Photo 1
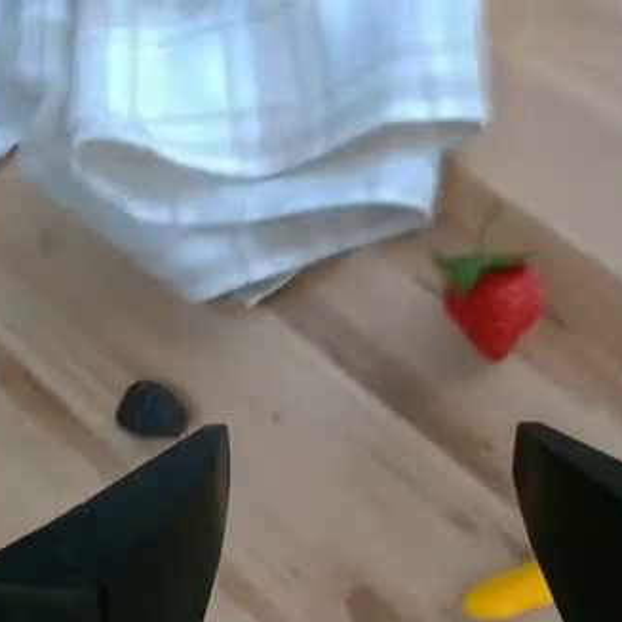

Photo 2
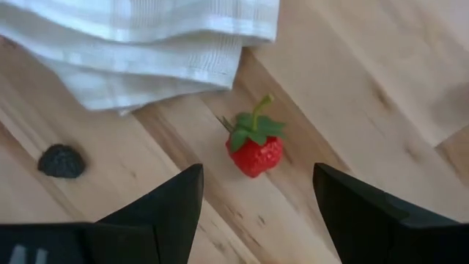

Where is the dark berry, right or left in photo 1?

left

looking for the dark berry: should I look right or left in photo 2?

left

